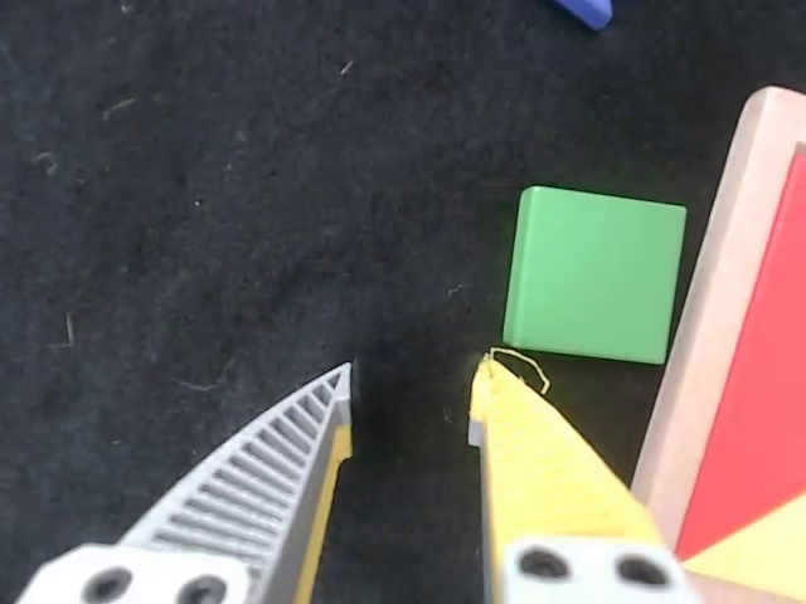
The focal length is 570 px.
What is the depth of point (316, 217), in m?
0.127
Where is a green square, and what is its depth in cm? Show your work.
Location: (592, 269)
Edges: (511, 265), (675, 286)
Size in the image = √((675 − 511)² + (286 − 265)²) = 165 px
Real size ≈ 3.5 cm
Depth = focal length × real size ÷ size in the image = 570 × 3.5 ÷ 165 = 12.1 cm
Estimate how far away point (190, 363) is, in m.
0.127
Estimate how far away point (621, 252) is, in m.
0.122
